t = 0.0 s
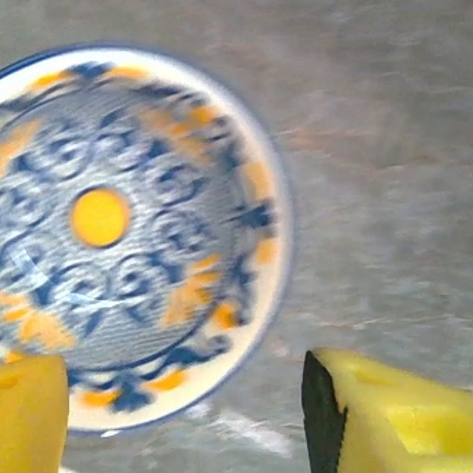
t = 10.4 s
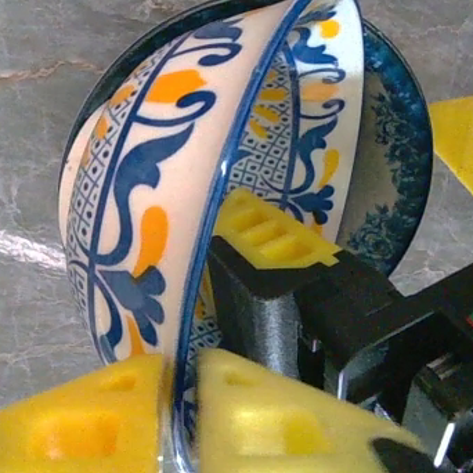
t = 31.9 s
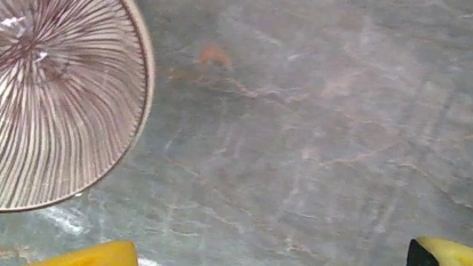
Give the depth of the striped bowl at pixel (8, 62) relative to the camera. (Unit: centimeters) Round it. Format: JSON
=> {"result_cm": 21}
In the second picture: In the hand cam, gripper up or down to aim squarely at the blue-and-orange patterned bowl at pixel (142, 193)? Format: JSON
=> {"result": "up"}
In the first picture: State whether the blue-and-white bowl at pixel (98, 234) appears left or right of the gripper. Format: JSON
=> {"result": "left"}
